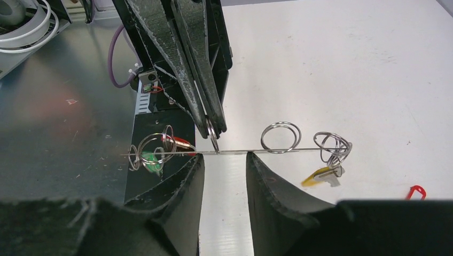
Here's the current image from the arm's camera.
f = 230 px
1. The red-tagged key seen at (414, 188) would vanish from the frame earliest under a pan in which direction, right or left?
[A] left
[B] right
A
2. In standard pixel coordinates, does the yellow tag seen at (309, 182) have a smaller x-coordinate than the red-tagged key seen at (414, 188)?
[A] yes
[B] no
A
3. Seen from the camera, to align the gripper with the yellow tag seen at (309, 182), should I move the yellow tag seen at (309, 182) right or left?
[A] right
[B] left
B
